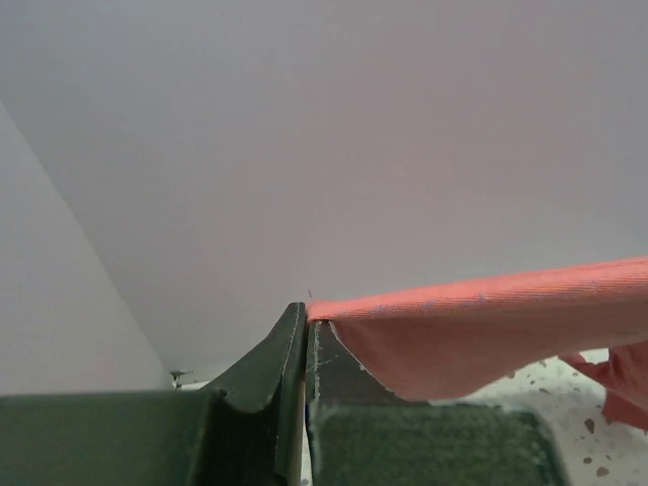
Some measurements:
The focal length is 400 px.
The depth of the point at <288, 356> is 3.6 in.
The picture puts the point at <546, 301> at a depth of 4.6 in.
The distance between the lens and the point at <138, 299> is 27.4 in.
